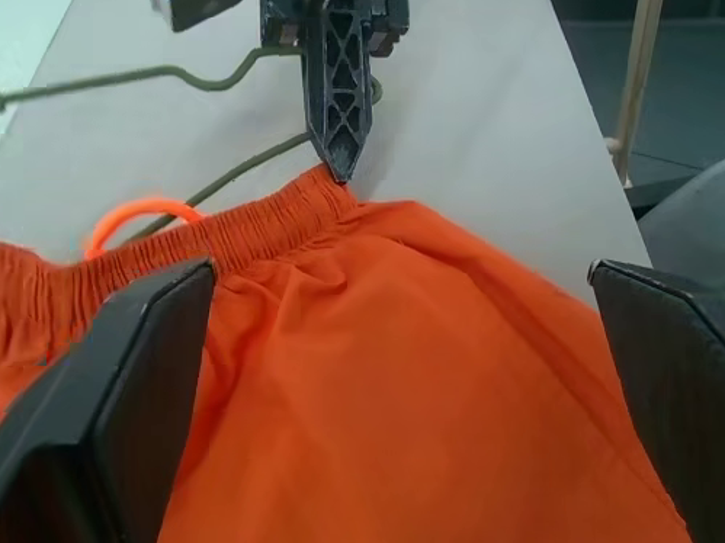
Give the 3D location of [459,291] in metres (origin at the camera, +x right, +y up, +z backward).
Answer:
(0.040, -0.008, -0.239)

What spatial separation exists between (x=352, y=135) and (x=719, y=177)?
0.815ft

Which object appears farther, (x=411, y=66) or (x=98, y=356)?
(x=411, y=66)

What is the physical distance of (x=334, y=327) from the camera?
23.5cm

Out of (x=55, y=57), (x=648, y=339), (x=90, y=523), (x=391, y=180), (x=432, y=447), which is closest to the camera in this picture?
(x=90, y=523)

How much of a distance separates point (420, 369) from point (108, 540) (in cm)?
16.6

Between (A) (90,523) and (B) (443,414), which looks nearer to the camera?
(A) (90,523)

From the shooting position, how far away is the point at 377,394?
0.221 meters

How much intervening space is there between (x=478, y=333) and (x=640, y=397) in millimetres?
137

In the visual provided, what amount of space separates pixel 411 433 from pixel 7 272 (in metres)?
0.183

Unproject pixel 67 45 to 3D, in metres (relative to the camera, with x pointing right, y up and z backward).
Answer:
(-0.246, 0.189, -0.465)

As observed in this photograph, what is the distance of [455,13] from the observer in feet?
1.226

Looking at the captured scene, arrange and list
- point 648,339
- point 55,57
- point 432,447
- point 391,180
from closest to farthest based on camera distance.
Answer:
point 648,339, point 432,447, point 391,180, point 55,57

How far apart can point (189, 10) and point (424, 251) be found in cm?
15.1

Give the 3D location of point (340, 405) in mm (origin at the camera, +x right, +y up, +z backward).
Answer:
(-8, -50, -218)

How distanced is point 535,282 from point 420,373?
58mm

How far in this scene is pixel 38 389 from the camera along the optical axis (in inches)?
2.53

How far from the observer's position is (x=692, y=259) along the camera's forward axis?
370mm

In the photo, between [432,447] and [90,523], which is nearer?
[90,523]

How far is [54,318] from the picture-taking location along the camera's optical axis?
0.241 m

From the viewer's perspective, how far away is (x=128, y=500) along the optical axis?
0.219 ft

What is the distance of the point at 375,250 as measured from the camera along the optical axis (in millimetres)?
252

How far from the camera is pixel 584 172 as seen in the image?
0.287 meters
